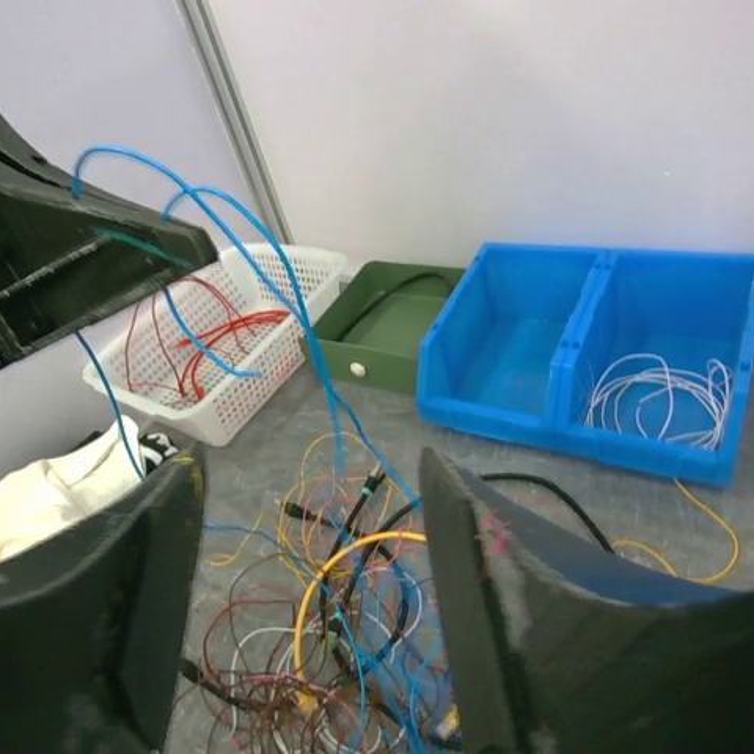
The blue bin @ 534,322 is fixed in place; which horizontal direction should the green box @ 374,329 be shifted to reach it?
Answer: right
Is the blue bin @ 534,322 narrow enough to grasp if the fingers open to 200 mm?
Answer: no
